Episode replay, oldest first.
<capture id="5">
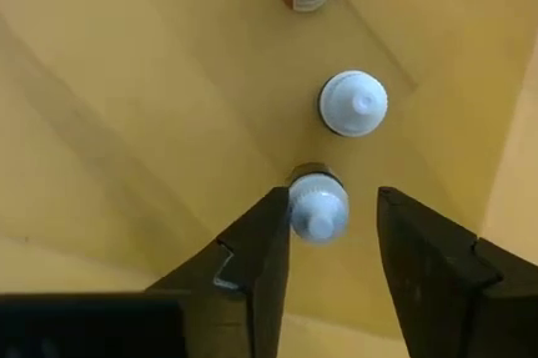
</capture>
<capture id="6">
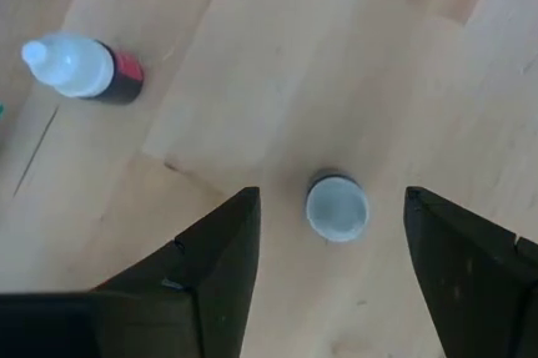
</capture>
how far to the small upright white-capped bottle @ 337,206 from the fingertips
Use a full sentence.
From the fingertips, the distance to the small upright white-capped bottle @ 337,206 comes to 0.4 in.

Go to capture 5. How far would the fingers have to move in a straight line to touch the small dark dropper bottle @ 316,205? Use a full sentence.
The gap from the gripper tips to the small dark dropper bottle @ 316,205 is around 0.4 in.

